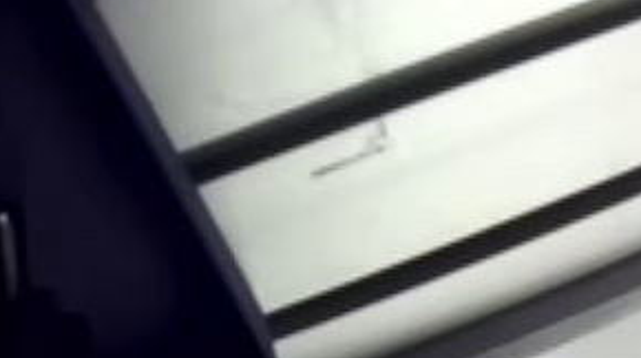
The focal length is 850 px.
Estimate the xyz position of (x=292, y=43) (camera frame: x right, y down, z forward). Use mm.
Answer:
(-6, -30, 184)

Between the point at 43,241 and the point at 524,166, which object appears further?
the point at 524,166

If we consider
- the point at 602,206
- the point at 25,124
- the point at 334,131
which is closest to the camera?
the point at 25,124

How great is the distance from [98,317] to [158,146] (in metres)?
0.06

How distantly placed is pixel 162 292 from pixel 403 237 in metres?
0.06

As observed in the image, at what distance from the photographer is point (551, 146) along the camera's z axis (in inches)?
8.35

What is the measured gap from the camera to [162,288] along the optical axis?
196mm

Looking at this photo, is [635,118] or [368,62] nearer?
[368,62]

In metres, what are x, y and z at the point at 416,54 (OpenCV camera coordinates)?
(0.022, -0.028, 0.192)

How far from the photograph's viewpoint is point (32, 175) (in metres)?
0.18

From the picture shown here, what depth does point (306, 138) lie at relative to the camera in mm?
198

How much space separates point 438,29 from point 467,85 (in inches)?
0.66

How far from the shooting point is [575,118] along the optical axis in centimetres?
21.0

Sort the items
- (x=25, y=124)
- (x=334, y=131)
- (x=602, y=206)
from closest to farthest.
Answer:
(x=25, y=124)
(x=334, y=131)
(x=602, y=206)

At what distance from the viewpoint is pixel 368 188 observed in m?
0.20

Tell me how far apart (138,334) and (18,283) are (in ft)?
0.14

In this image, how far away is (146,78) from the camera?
0.591 feet

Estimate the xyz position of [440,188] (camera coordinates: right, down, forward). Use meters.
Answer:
(0.030, 0.002, 0.210)

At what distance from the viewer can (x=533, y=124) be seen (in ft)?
0.68

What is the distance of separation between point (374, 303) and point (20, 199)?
0.312 ft

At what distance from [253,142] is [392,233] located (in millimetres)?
42

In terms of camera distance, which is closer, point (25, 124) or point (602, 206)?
point (25, 124)

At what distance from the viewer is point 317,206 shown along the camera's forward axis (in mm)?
204
